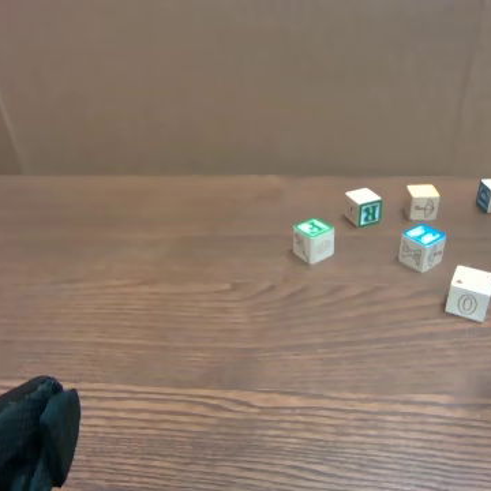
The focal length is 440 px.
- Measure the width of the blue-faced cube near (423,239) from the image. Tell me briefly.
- Around 38 mm across.
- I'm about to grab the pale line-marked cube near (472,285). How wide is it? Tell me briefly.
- Approximately 30 mm.
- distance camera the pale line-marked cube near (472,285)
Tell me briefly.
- About 345 mm from the camera.
